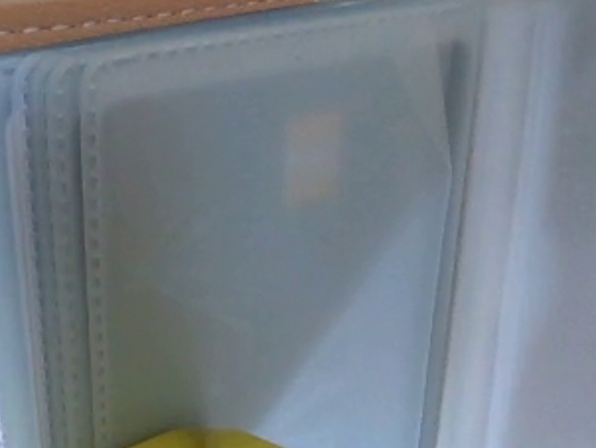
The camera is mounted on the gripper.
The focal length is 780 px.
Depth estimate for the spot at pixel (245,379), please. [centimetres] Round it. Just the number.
11
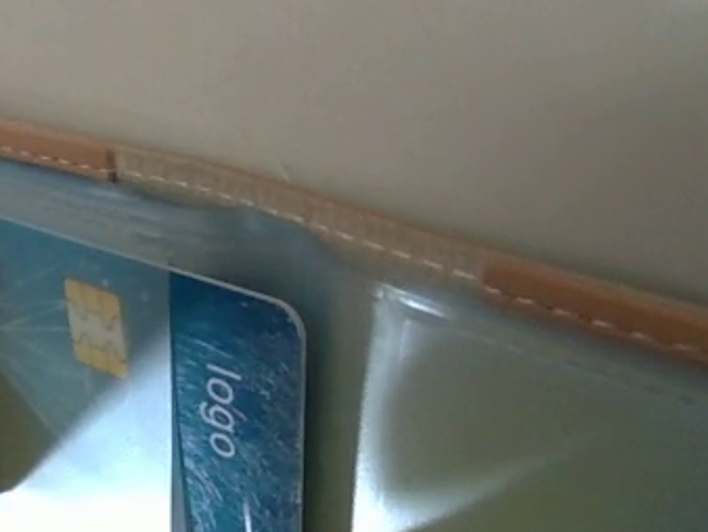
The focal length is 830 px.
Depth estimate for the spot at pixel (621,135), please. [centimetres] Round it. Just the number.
7
